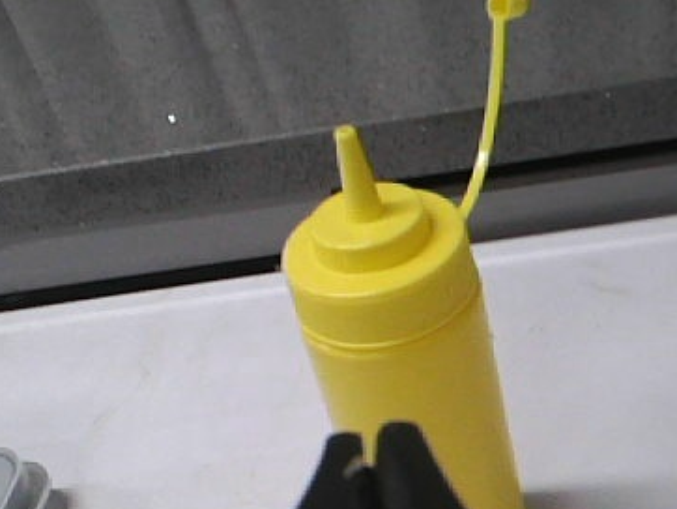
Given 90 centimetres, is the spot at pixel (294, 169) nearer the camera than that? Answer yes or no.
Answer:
yes
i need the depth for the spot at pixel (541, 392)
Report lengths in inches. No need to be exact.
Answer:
18 inches
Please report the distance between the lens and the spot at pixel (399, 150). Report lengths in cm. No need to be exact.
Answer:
55 centimetres
